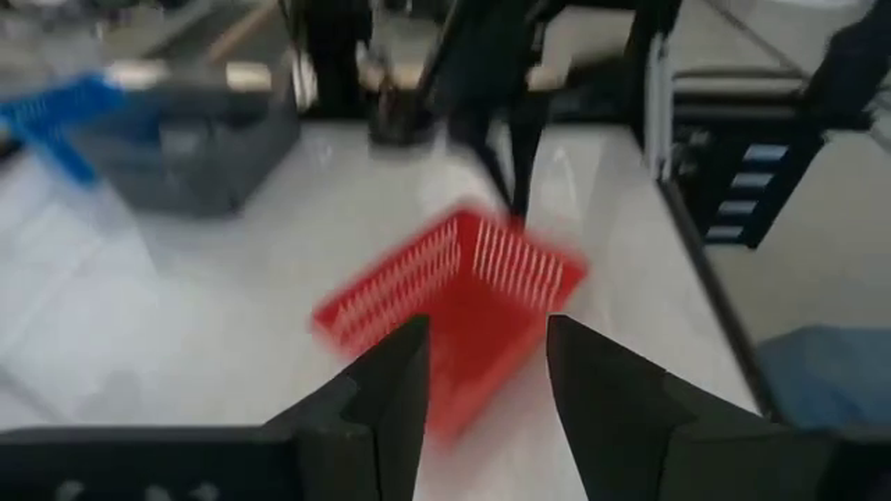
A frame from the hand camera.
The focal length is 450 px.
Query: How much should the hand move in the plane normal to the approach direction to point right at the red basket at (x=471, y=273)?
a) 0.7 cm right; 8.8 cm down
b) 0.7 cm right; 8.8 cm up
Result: a
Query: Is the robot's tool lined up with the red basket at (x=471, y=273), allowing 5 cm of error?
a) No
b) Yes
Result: a
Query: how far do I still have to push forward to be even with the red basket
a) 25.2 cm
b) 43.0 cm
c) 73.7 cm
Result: a
